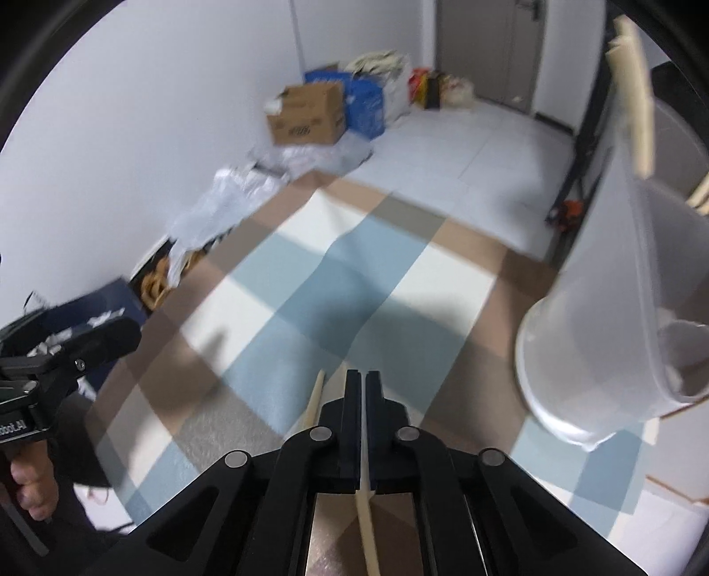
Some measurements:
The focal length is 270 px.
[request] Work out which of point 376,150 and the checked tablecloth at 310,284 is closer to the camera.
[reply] The checked tablecloth at 310,284
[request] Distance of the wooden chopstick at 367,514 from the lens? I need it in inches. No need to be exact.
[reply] Around 5 in
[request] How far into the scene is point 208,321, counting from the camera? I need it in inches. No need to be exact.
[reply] Around 8 in
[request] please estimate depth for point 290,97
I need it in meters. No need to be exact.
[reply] Around 0.73 m
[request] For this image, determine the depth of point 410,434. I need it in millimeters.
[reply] Around 77 mm
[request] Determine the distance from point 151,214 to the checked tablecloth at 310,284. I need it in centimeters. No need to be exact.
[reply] Around 88 cm
